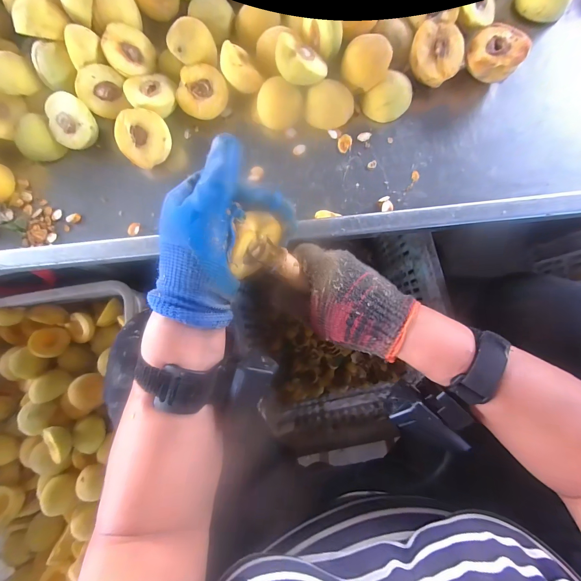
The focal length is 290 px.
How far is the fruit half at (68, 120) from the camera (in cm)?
35.9
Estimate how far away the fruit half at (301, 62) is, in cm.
33.2
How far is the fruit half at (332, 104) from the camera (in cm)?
34.7
